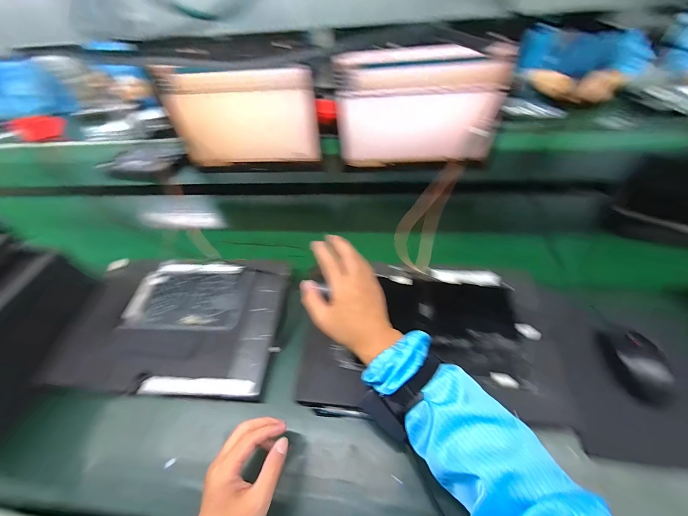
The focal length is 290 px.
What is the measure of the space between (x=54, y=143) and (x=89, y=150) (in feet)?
0.373

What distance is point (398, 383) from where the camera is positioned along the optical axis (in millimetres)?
340

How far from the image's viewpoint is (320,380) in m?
0.441

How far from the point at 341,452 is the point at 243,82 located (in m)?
0.715

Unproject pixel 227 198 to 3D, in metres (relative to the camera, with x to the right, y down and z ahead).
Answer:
(-0.404, -0.208, 1.015)

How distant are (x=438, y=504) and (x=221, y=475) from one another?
25.4 cm

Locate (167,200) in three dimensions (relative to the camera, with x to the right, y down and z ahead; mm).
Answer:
(-562, -183, 929)

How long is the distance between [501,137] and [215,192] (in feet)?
2.869

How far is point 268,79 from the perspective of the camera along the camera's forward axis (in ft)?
2.065

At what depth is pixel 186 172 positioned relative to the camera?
92.2 cm

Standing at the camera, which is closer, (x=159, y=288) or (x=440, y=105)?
(x=159, y=288)

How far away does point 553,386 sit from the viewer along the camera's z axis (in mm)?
416

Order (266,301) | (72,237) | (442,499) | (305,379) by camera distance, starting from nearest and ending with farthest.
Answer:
1. (442,499)
2. (305,379)
3. (266,301)
4. (72,237)

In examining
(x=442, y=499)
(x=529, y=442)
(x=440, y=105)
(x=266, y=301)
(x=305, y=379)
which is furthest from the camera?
(x=440, y=105)

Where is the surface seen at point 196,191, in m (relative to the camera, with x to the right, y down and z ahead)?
(-0.485, -0.218, 0.958)

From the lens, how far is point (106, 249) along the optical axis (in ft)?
2.882

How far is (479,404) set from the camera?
32.0 centimetres

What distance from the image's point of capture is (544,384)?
416 mm

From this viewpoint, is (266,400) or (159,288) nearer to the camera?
(266,400)

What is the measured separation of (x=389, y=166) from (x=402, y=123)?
4.91 inches

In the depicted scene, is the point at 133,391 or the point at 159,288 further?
the point at 159,288

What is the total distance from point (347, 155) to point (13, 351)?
0.713 m

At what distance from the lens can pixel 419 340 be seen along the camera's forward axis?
0.370 meters
